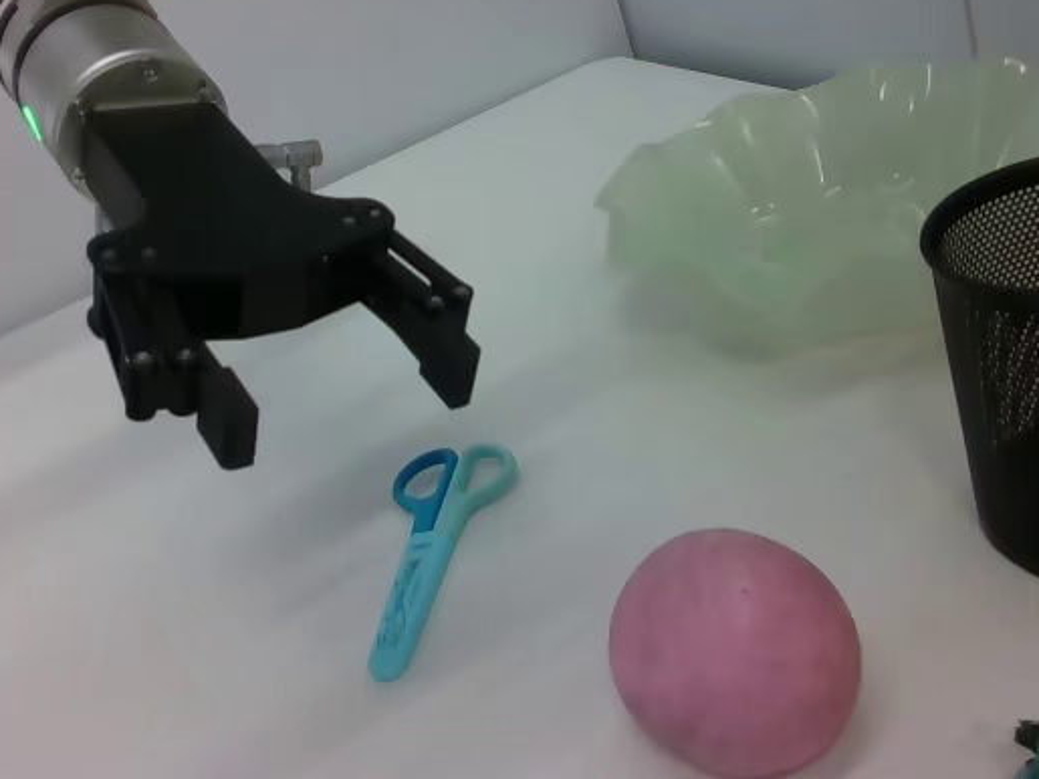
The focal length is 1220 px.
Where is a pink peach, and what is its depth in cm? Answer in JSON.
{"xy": [735, 646], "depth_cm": 31.0}
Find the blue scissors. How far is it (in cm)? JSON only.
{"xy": [430, 547], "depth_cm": 46.0}
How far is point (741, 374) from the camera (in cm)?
51.2
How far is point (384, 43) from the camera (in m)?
0.908
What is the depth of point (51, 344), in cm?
79.6
